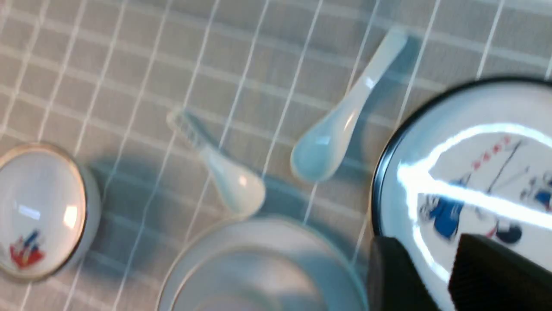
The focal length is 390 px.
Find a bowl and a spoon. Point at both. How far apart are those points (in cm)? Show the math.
Bowl: pixel (50, 207), depth ≈ 35.4 cm
Spoon: pixel (319, 151), depth ≈ 32.4 cm
Offset in the image plane ≈ 24.4 cm
Depth offset = 35.4 - 32.4 = 3.0 cm
Distance = √(offset in the image plane² + depth offset²) = √(24.4² + 3.0²) = 24.6 cm
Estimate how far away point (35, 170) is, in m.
0.348
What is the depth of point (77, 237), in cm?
31.5
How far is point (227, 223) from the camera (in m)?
0.320
